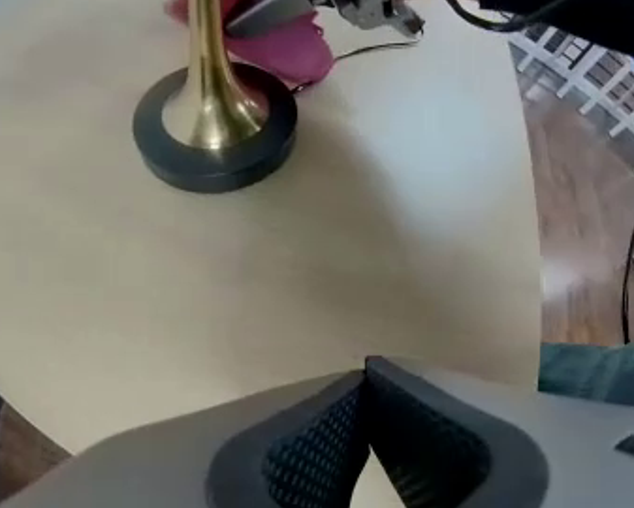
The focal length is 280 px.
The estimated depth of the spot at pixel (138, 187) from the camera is 20cm.
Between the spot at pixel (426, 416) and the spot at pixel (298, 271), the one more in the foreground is the spot at pixel (426, 416).
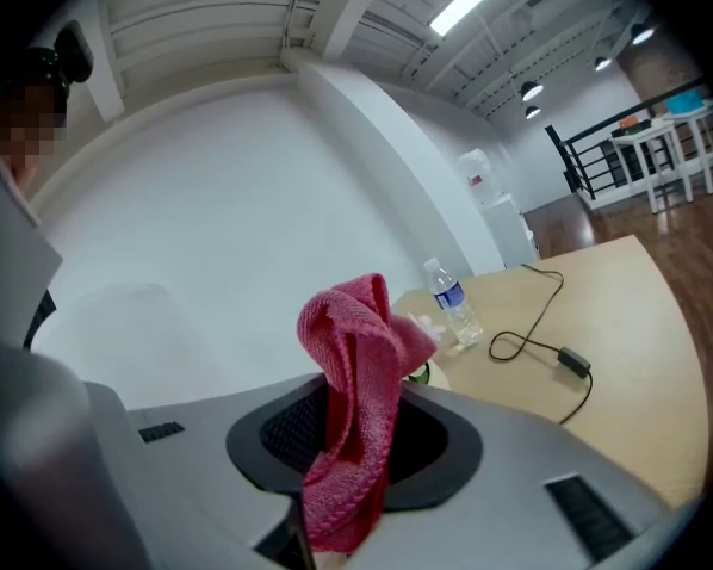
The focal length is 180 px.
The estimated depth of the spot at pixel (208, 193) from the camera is 67cm.
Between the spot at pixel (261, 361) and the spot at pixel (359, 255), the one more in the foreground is the spot at pixel (261, 361).
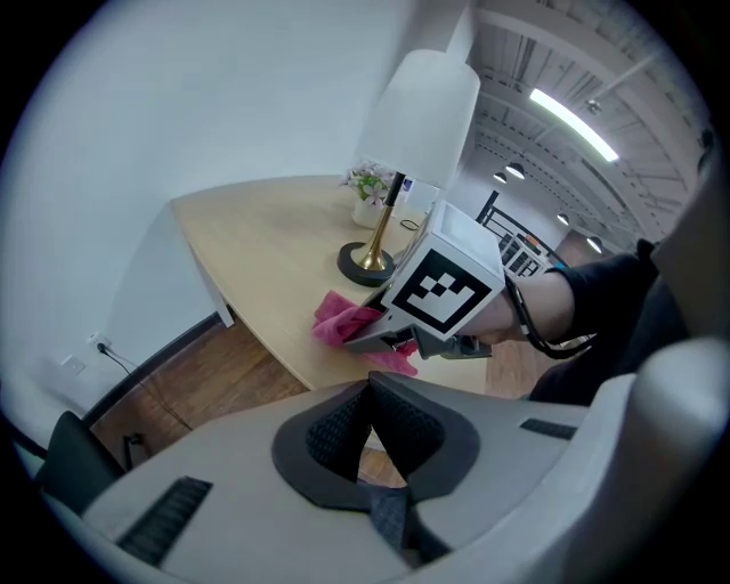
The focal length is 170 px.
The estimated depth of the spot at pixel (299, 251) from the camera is 35cm.
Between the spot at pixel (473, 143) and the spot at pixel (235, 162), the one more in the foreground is the spot at pixel (235, 162).
